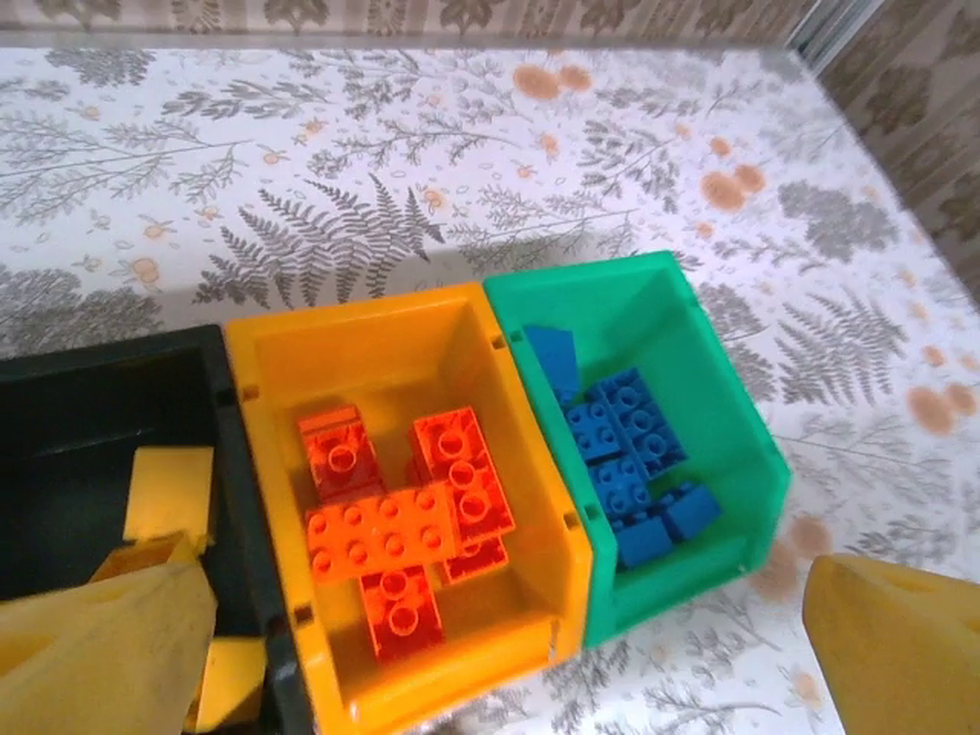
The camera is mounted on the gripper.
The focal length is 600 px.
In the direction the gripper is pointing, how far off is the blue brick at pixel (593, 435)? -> 222 mm
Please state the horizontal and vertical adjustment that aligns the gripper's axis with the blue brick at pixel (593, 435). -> 54 mm right / 112 mm down
